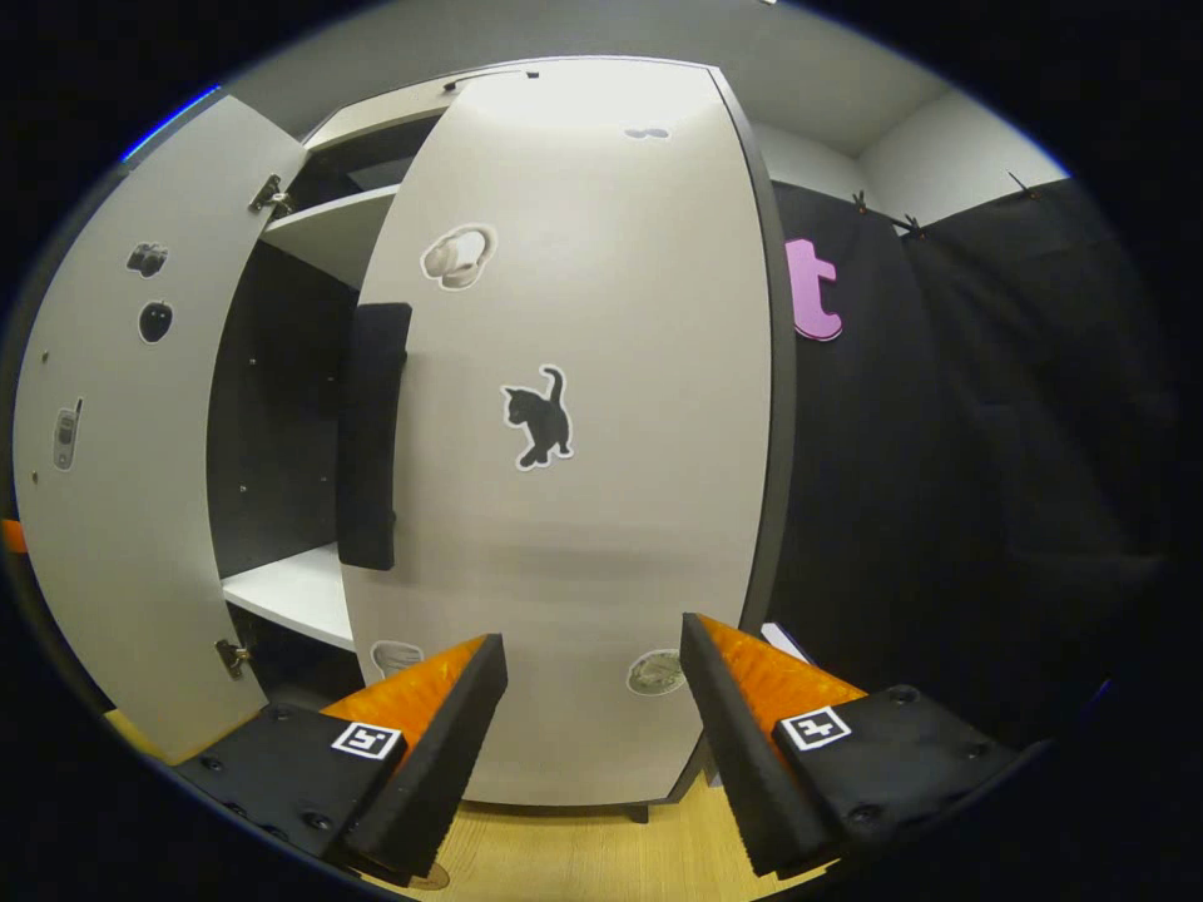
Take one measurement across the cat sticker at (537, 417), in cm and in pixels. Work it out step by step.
True size ≈ 3.6 cm
Opposite edges: (505, 422), (567, 413)
Apparent size = √((567 - 505)² + (422 - 413)²) = 63 px
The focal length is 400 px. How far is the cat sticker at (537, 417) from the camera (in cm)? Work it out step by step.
Distance = focal length × true size / apparent size = 400 × 3.6 / 63 = 22.9 cm
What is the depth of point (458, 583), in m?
0.230
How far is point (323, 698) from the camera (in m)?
0.378
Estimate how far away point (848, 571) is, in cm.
69.8
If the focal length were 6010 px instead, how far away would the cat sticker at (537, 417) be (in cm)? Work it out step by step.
Distance = focal length × true size / apparent size = 6010 × 3.6 / 63 = 343.4 cm
